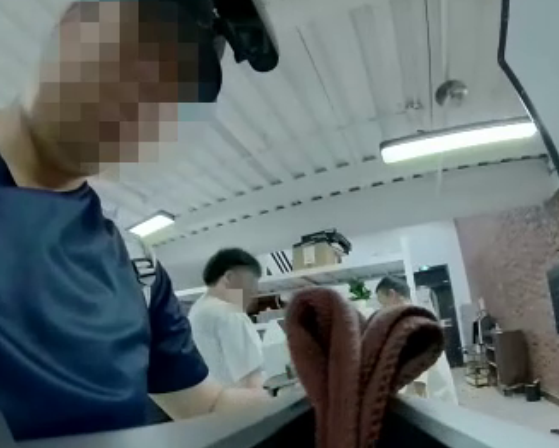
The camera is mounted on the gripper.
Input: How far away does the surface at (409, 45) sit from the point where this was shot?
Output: 55.4 inches
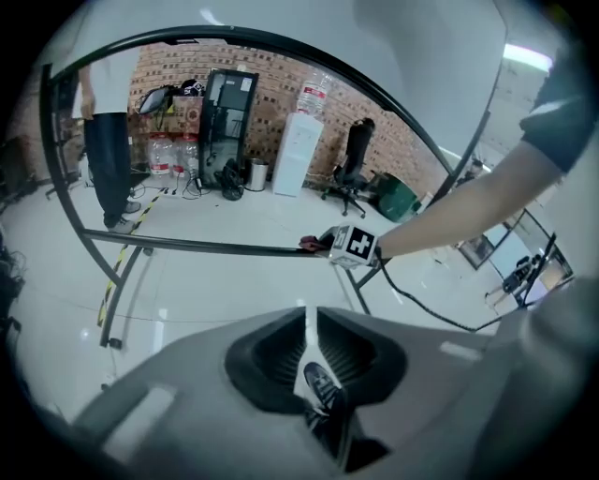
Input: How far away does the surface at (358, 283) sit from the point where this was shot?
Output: 31.4 inches
